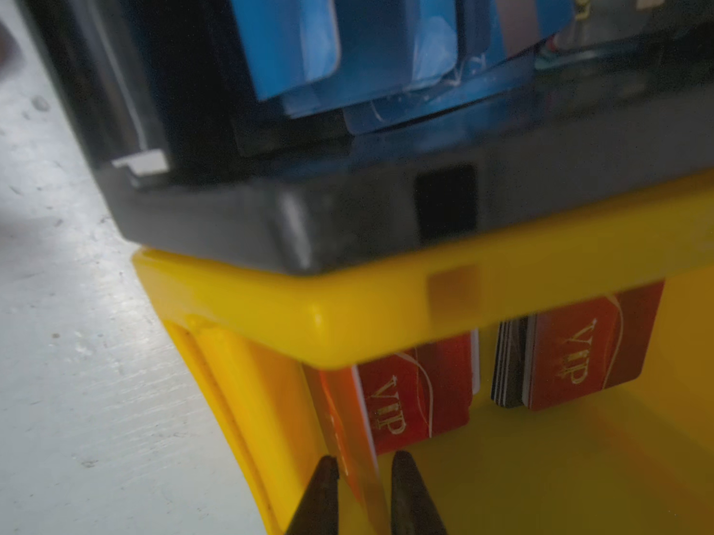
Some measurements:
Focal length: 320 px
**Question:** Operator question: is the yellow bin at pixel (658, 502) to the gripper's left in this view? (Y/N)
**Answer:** N

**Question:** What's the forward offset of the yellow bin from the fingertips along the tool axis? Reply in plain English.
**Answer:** The yellow bin is 0.6 centimeters ahead.

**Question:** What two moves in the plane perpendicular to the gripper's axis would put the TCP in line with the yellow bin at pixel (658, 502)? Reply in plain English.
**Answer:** Shift 10.8 centimeters right and 2.1 centimeters down.

